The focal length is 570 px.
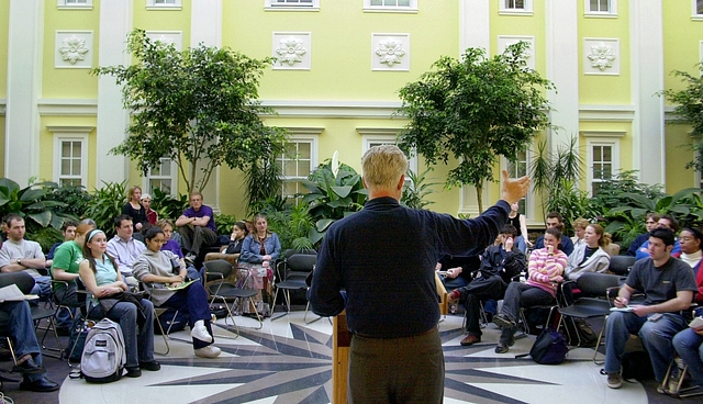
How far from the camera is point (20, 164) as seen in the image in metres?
11.8

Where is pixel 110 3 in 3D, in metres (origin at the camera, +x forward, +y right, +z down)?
(11.77, -4.94, -4.06)

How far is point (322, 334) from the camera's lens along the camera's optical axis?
7.03 m

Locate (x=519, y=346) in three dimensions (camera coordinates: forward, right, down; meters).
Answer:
(6.55, 1.91, 1.65)

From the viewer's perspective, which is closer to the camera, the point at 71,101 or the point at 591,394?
the point at 591,394

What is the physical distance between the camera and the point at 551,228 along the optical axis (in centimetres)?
663

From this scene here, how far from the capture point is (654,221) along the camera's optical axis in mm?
7059

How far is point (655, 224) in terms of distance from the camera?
23.0 ft

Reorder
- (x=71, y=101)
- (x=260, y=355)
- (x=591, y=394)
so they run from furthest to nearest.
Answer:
1. (x=71, y=101)
2. (x=260, y=355)
3. (x=591, y=394)

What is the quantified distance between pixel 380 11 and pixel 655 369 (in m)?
9.25

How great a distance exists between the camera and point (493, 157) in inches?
430

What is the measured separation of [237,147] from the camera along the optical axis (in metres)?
10.1

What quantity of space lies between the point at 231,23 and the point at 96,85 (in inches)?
123

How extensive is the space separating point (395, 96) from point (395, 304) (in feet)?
34.0

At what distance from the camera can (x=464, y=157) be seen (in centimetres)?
1117

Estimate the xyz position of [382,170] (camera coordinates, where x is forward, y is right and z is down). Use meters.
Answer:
(2.26, 0.12, -0.12)

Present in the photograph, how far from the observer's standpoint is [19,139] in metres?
11.9

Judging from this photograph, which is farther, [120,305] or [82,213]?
[82,213]

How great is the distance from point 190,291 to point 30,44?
8.64 metres

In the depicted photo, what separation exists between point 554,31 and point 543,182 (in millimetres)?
3253

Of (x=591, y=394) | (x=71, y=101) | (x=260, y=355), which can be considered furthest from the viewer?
(x=71, y=101)

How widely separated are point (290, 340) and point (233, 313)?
1838 mm

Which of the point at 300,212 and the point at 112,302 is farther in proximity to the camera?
the point at 300,212
